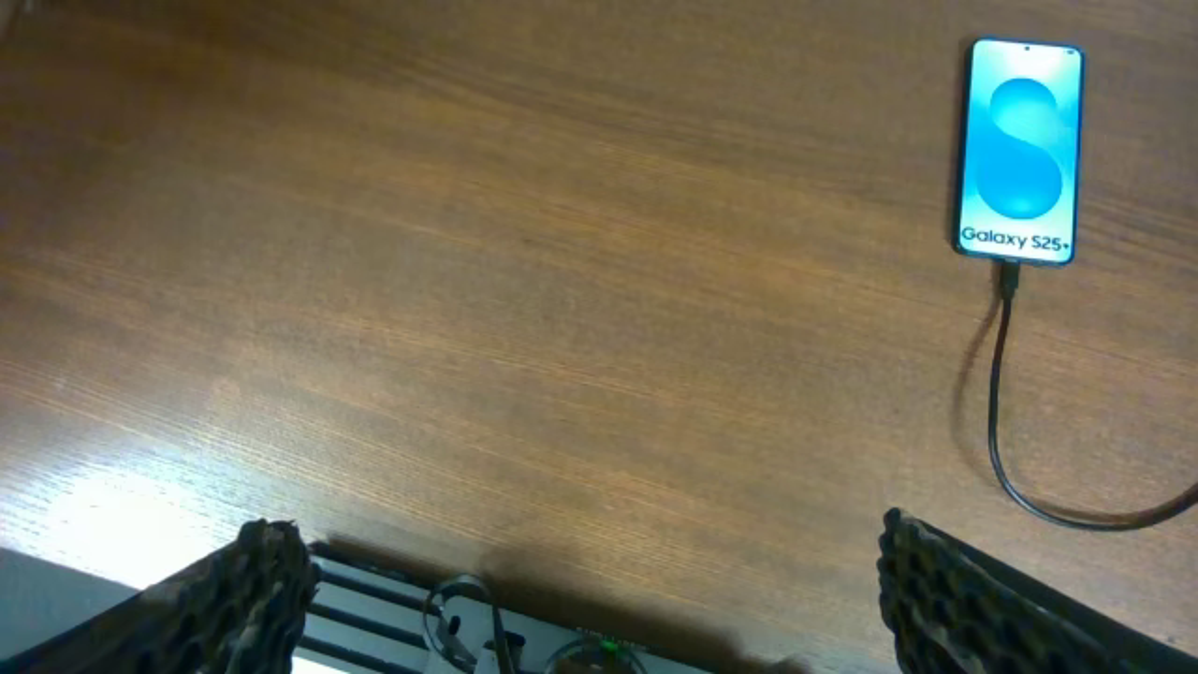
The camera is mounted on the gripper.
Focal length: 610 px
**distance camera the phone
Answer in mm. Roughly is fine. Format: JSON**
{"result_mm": 409}

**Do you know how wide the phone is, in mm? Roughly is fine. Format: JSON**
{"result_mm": 76}

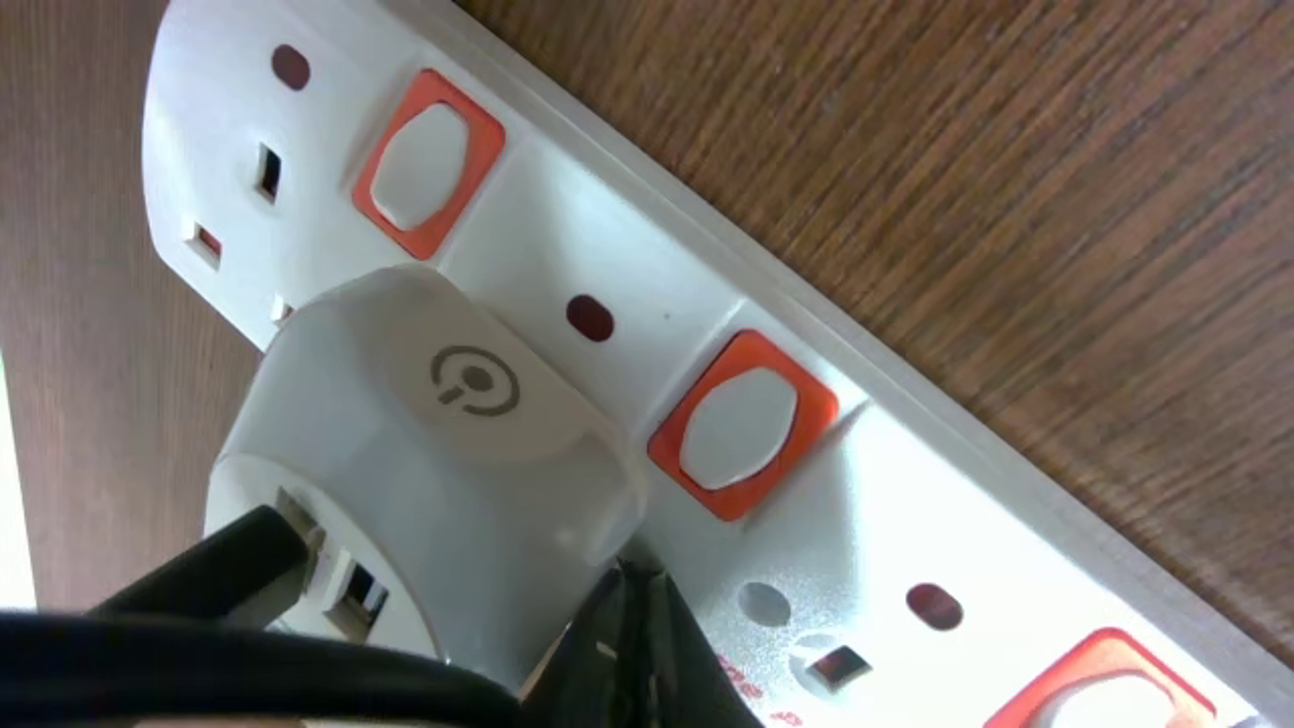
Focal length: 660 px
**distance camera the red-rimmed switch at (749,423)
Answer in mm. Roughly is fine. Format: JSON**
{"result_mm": 81}

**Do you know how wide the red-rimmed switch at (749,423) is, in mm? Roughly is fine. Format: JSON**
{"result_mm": 22}

